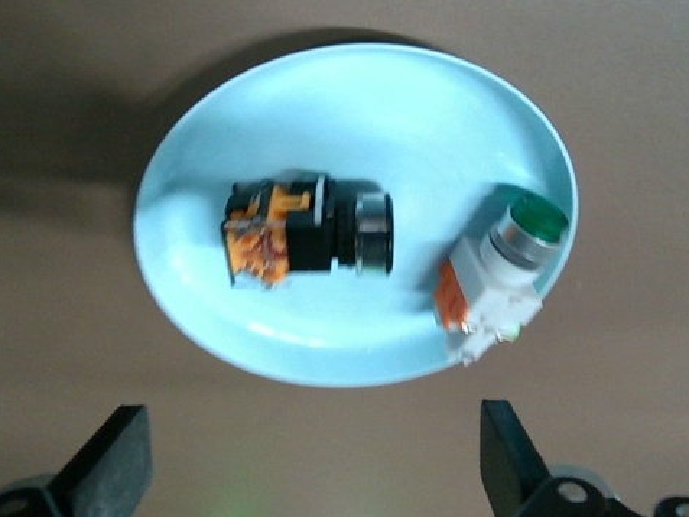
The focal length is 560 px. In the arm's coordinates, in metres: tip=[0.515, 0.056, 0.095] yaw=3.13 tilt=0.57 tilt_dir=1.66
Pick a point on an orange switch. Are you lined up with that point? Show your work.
Orange switch: pixel (305, 231)
Spot straight below the gripper: (315, 252)
Offset right in the picture ≈ -0.003 m
Offset up in the picture ≈ 0.010 m
Picture right, in the arm's axes = (cos(yaw), sin(yaw)) = (cos(3.13), sin(3.13)) = (-1.000, 0.012)
Picture up, in the arm's axes = (-sin(yaw), cos(yaw)) = (-0.012, -1.000)
Move = offset right × picture right + offset up × picture up = -0.003 × (-1.000, 0.012) + 0.010 × (-0.012, -1.000) = (0.003, -0.010) m
Goal = tip + move = (0.515, 0.056) + (0.003, -0.010) = (0.518, 0.046) m
Distance to move = √(0.003² + (-0.010)²) = 0.010 m
Lined up (within 0.02 m)? 0.010 < 0.02, so yes
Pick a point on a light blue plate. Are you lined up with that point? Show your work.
Light blue plate: pixel (185, 282)
Spot straight below the gripper: (315, 252)
Offset right in the picture ≈ -0.062 m
Offset up in the picture ≈ -0.034 m
Picture right, in the arm's axes = (cos(yaw), sin(yaw)) = (cos(3.13), sin(3.13)) = (-1.000, 0.012)
Picture up, in the arm's axes = (-sin(yaw), cos(yaw)) = (-0.012, -1.000)
Move = offset right × picture right + offset up × picture up = -0.062 × (-1.000, 0.012) + (-0.034) × (-0.012, -1.000) = (0.062, 0.033) m
Goal = tip + move = (0.515, 0.056) + (0.062, 0.033) = (0.577, 0.089) m
Distance to move = √(0.062² + 0.033²) = 0.070 m
Lined up (within 0.02 m)? 0.070 ≥ 0.02, so no
